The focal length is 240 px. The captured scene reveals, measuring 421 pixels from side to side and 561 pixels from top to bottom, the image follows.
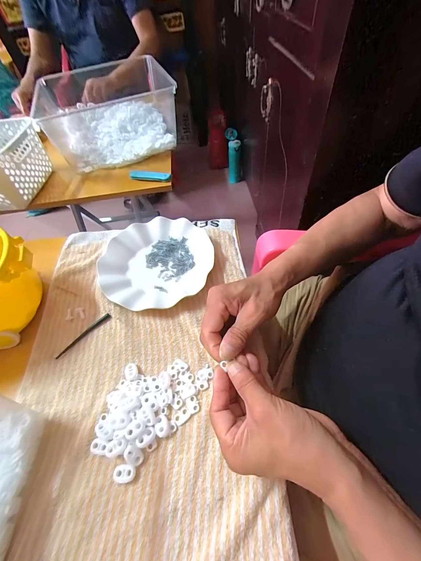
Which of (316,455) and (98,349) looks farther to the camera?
(98,349)

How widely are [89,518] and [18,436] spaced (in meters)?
0.106

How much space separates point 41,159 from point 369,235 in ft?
2.334

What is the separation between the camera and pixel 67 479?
254 mm

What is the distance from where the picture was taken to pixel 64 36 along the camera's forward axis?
963 millimetres

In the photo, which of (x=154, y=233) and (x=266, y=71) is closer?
(x=154, y=233)

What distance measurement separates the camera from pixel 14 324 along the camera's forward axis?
0.338 metres

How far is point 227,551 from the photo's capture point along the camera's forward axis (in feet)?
0.694

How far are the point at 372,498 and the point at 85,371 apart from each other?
0.318m

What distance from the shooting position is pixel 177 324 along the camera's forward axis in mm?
344

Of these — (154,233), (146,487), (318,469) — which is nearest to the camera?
(318,469)

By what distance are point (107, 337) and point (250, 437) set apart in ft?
0.753

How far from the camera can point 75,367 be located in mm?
324

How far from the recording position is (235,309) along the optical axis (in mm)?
271

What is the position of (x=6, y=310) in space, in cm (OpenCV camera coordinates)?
(-27.4, 4.0, 32.8)

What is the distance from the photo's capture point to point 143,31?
2.928 ft

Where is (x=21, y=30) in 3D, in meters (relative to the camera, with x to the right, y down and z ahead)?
(-0.868, -1.146, 1.123)

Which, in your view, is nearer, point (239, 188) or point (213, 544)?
point (213, 544)

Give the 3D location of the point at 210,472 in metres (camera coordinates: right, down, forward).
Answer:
(0.000, 0.195, 0.249)

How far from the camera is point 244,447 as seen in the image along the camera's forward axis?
20.7 cm

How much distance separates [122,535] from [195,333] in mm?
205

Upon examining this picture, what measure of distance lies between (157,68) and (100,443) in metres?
0.800

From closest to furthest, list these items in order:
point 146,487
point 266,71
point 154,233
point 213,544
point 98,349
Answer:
1. point 213,544
2. point 146,487
3. point 98,349
4. point 154,233
5. point 266,71
